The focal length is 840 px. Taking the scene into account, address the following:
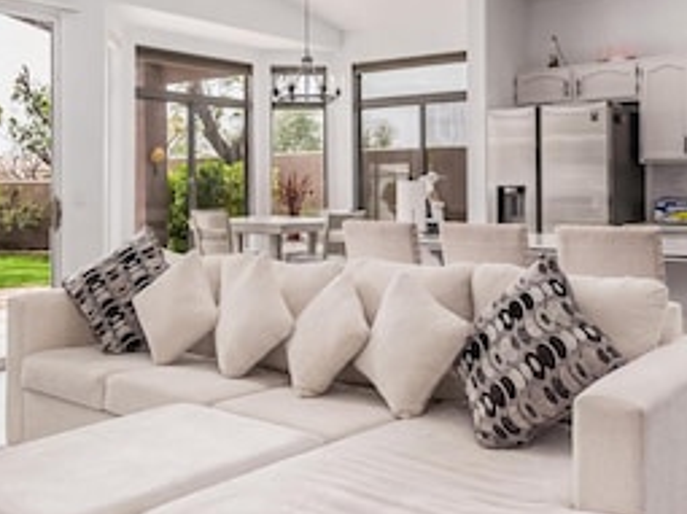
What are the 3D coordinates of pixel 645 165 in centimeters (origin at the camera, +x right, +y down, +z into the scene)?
(220, -69, 629)

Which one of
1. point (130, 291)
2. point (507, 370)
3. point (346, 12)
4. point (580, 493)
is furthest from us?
point (346, 12)

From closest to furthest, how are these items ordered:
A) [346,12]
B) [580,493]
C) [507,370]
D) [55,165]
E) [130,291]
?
1. [580,493]
2. [507,370]
3. [130,291]
4. [55,165]
5. [346,12]

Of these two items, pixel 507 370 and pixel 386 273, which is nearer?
pixel 507 370

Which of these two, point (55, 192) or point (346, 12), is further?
point (346, 12)

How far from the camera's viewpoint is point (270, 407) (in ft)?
9.19

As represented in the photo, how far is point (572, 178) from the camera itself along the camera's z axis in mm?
5830

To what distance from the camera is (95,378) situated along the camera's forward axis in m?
3.21

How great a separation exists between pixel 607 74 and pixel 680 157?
2.56ft

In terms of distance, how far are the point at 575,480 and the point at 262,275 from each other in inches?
61.7

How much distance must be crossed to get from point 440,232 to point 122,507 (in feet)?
8.34

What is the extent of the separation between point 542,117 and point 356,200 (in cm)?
305

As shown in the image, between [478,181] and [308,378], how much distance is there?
3674 mm

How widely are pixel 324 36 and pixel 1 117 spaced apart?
3675mm

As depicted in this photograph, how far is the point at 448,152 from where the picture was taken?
8.17 meters

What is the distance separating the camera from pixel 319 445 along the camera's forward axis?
2458 millimetres

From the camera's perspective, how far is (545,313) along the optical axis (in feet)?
8.03

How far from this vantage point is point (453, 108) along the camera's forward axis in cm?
807

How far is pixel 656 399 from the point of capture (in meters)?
1.96

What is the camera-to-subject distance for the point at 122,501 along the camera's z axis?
75.9 inches

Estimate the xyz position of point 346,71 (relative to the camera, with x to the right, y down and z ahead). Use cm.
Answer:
(2, -192, 854)

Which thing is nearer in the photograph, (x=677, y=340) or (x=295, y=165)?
(x=677, y=340)

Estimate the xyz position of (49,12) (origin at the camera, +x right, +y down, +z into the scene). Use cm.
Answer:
(-204, -170, 563)
